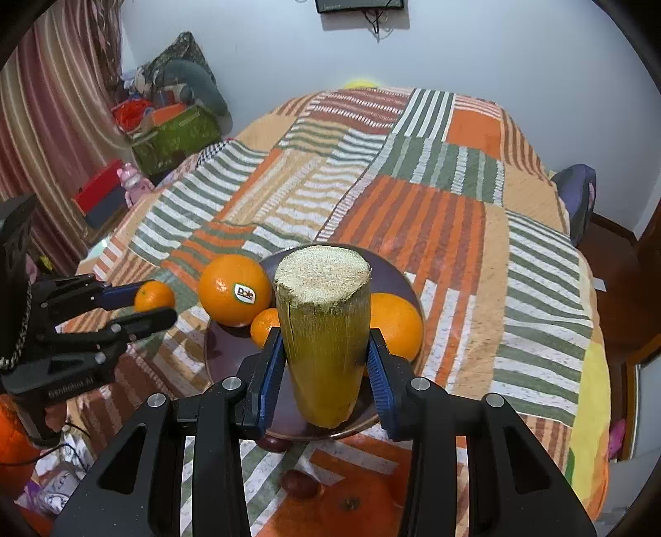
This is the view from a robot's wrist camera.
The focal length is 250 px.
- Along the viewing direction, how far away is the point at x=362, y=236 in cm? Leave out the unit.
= 28.8
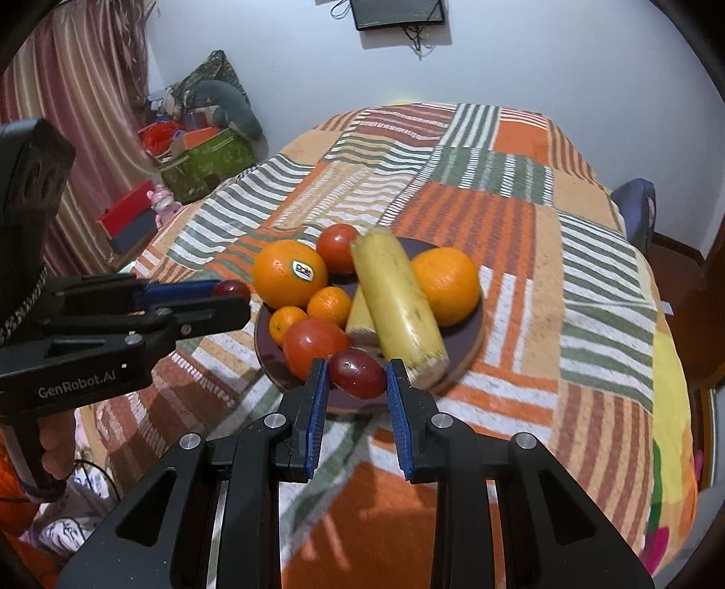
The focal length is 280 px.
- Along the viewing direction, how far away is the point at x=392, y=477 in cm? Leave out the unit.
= 14.5
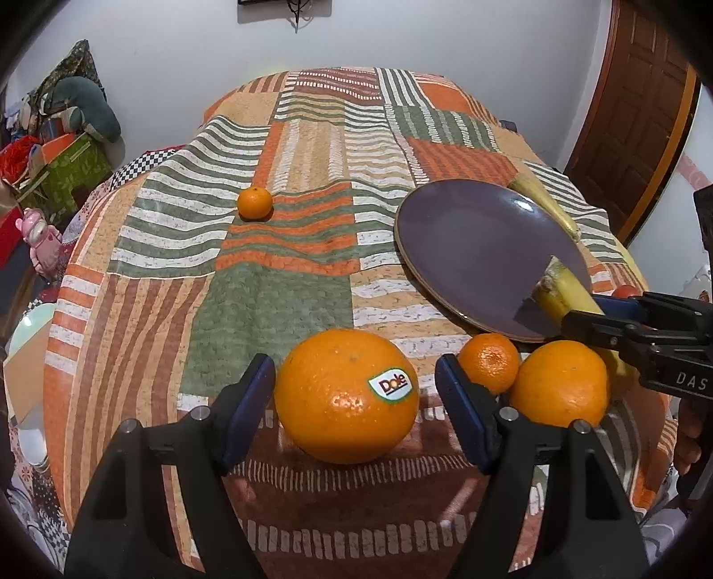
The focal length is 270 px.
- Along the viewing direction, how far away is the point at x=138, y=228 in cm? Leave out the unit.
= 19.9
